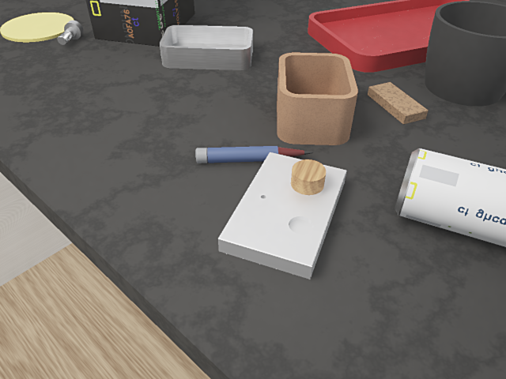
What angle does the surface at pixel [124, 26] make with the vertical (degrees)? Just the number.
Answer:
0
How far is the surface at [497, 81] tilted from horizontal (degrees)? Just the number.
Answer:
81
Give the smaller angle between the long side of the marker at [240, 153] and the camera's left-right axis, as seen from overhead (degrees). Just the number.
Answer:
3
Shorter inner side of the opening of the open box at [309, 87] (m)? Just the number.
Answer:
0.06
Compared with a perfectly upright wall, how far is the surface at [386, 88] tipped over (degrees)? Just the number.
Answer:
90
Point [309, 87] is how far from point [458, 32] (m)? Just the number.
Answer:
0.15
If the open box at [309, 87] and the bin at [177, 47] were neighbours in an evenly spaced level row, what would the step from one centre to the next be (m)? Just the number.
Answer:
0.18
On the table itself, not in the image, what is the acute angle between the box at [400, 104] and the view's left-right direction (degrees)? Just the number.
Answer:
67
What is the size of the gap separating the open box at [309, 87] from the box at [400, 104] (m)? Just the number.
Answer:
0.03
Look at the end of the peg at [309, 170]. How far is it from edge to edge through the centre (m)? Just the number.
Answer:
0.03
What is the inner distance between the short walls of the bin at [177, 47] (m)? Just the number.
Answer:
0.10
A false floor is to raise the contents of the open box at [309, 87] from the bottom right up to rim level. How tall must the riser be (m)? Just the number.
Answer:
0.04
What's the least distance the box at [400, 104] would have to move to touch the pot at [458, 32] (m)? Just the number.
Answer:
0.04
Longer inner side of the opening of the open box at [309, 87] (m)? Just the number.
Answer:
0.08
